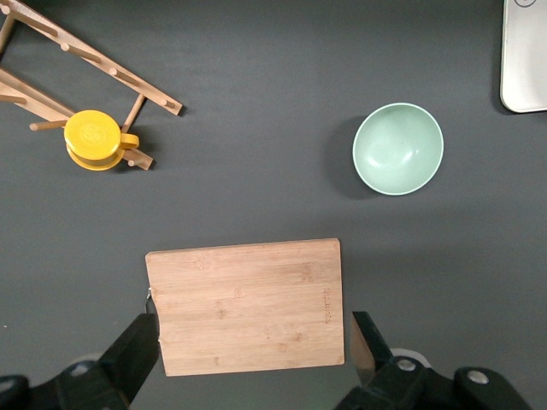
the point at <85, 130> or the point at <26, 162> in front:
point at <85, 130>
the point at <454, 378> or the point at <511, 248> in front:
point at <454, 378>
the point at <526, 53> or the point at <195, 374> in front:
point at <526, 53>
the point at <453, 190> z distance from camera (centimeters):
55.7
